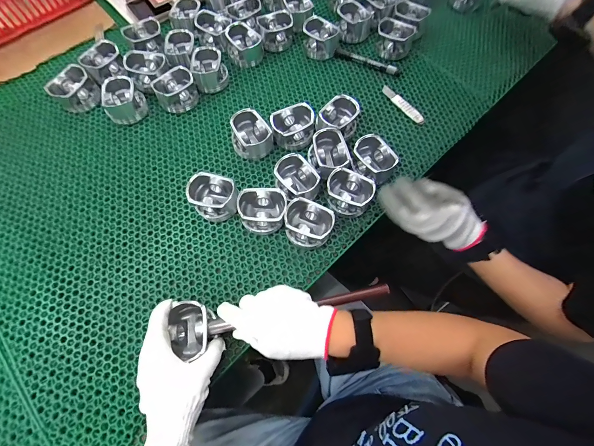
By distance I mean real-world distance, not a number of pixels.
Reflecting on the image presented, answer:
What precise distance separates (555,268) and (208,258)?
629mm

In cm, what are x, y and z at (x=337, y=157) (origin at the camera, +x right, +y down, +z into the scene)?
(7.1, -11.3, 49.5)

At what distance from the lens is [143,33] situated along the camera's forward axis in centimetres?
59.8

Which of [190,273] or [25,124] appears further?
[25,124]

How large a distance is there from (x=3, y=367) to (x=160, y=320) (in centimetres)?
24.8

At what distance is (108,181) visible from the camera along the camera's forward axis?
0.51 meters

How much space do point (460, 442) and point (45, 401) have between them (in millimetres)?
490

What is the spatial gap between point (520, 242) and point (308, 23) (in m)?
0.61

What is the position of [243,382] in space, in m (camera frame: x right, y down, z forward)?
(-0.156, 0.459, 0.821)

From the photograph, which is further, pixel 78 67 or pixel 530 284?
pixel 78 67

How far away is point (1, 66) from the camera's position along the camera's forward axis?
603 millimetres

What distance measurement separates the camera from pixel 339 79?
1.958 feet

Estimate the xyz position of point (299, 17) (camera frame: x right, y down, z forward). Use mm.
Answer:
(6, -460, 641)

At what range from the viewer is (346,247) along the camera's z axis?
1.547ft

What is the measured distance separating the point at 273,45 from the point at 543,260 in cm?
69.0

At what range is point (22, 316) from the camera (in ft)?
1.37

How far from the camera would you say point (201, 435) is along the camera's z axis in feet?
1.70

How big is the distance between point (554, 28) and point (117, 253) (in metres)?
0.93

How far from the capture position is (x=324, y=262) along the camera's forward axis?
0.46 m

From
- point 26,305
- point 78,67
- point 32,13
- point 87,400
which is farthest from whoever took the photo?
point 32,13

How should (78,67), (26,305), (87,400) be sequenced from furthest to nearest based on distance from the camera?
(78,67) > (26,305) > (87,400)

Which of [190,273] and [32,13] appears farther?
[32,13]

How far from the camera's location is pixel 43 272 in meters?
0.44
